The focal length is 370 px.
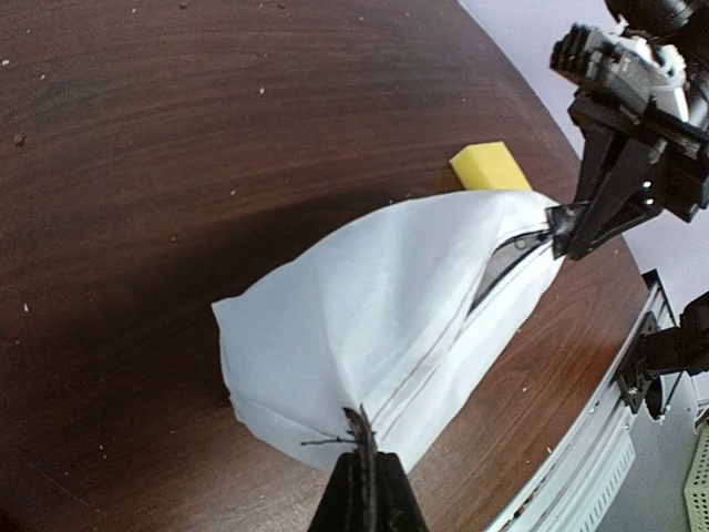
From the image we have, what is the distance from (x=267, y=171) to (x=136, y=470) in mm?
221

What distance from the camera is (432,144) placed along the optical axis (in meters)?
0.366

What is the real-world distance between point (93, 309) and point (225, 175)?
130mm

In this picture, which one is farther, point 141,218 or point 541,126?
point 541,126

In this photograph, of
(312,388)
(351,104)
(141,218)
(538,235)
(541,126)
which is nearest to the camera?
(312,388)

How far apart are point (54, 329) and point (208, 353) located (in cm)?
9.9

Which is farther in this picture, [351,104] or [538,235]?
[351,104]

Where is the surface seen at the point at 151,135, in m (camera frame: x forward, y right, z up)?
(0.233, -0.158, 0.105)

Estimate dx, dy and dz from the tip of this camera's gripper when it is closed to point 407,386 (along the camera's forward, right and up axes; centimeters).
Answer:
(1.1, 1.1, 2.2)

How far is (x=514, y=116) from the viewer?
1.588 feet

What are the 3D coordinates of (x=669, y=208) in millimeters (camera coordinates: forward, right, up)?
(181, 194, 44)

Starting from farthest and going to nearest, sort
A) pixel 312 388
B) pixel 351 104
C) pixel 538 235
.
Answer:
1. pixel 351 104
2. pixel 538 235
3. pixel 312 388

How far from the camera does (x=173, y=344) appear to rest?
0.198m

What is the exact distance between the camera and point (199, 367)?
0.200 meters

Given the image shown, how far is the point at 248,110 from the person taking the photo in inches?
10.97

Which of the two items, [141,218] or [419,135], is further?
[419,135]

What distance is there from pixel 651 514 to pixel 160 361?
0.614 meters

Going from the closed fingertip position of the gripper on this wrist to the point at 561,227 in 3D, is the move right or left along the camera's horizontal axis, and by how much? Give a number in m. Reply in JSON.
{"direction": "right", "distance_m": 0.111}

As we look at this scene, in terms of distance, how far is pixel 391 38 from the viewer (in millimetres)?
418

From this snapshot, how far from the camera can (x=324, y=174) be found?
0.948ft

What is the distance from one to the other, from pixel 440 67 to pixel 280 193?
12.89 inches

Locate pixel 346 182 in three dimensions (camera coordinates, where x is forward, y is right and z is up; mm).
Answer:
(297, -15, 77)

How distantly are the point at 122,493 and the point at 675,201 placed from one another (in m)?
0.366

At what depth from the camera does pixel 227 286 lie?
0.225 meters

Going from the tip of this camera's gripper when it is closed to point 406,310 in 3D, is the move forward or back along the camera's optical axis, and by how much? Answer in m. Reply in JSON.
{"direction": "forward", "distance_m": 0.019}

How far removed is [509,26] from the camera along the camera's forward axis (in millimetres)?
598

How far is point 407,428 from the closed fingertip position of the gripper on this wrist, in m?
0.017
